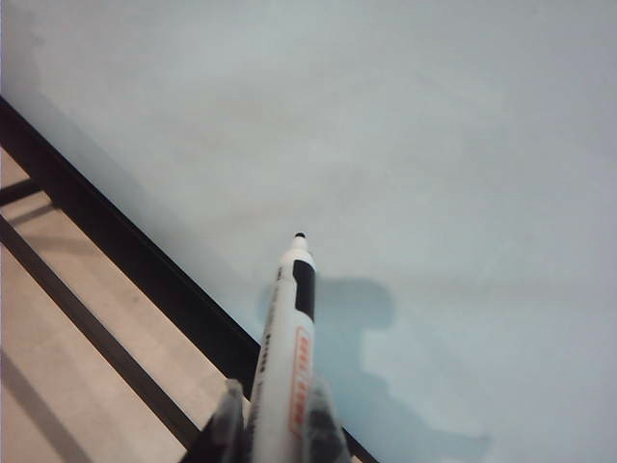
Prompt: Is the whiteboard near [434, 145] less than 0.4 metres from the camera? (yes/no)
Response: yes

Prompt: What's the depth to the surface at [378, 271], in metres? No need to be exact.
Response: ~0.23 metres

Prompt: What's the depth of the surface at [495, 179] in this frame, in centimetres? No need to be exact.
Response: ~17 centimetres

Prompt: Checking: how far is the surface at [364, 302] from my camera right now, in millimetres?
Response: ~247 millimetres

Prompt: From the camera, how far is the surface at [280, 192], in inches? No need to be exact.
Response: ~10 inches

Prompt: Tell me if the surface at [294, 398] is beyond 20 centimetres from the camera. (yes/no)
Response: no

